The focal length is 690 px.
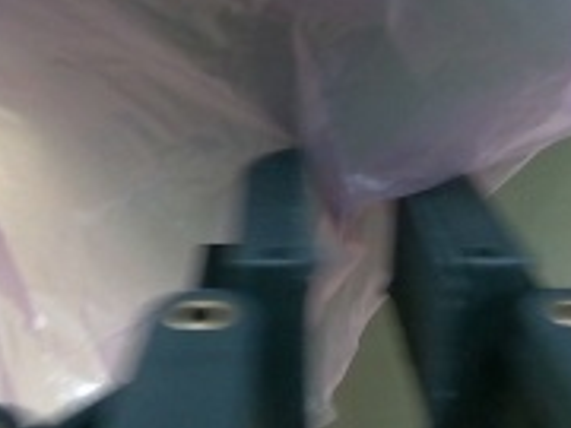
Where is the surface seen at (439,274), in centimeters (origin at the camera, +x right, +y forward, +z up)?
(1.8, 8.1, -0.7)

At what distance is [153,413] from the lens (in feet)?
0.199

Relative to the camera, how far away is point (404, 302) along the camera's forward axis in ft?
0.314

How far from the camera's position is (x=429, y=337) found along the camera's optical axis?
85 mm

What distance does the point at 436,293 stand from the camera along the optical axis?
8.2 cm

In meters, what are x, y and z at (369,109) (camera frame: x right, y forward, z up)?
(0.012, 0.097, 0.015)

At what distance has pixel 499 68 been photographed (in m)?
0.091

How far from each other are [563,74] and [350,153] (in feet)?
0.101

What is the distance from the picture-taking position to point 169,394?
63 mm

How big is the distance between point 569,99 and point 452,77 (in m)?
0.017

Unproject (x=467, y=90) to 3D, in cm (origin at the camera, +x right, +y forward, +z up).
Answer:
(2.5, 9.3, 1.7)

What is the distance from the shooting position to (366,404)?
0.656 ft

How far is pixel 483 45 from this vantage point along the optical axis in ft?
0.293

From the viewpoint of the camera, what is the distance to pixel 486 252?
8.2 cm
